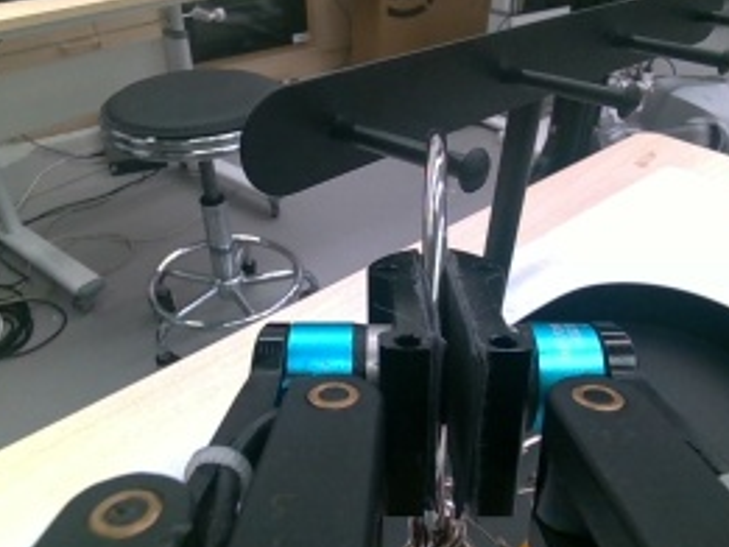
(1) How much distance separates the camera from the surface at <409, 286>?
Solution: 10.5 cm
(2) Please tell me the depth of the flat black rack at <484, 82> as seen from the camera. (Use "N/A" if it's out of view.)
Solution: 17.5 cm
(3) Does the surface at <403, 411> fall at a range of less than 5 cm from the camera?
Solution: no
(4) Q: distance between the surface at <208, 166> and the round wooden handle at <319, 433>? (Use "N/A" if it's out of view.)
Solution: N/A
